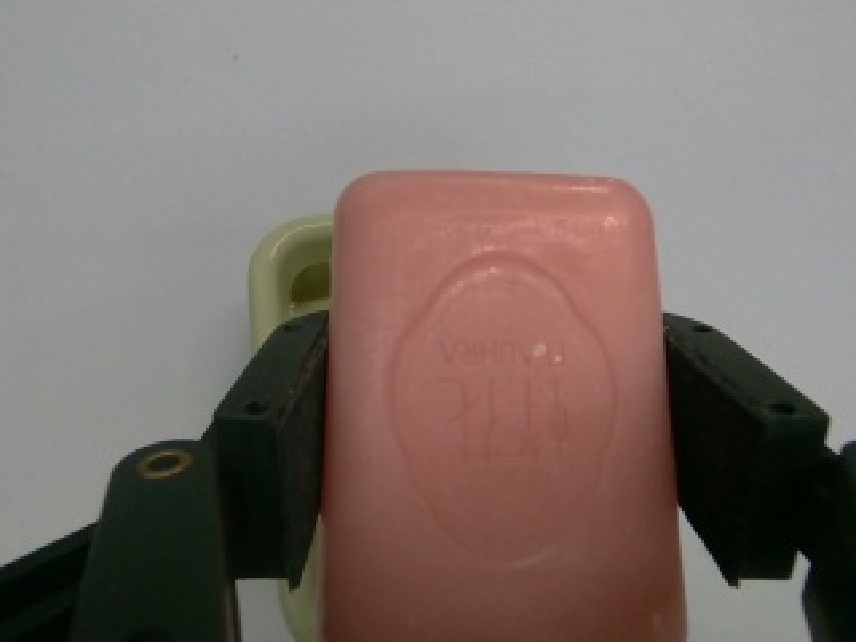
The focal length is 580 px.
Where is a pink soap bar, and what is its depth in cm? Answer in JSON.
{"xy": [501, 485], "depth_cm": 6.9}
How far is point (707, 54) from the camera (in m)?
0.269
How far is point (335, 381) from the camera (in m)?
0.076
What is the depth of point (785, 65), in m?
0.270
